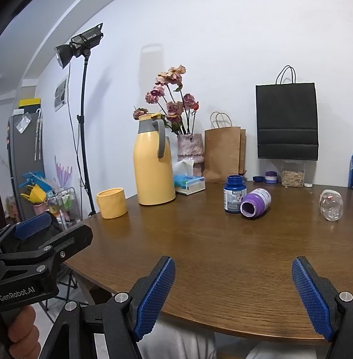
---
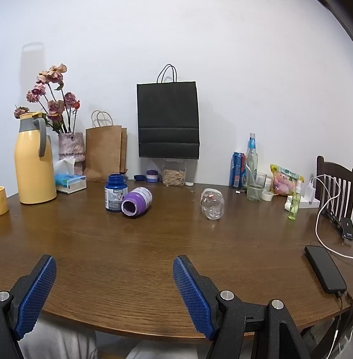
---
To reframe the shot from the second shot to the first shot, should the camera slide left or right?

left

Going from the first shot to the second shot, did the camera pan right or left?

right

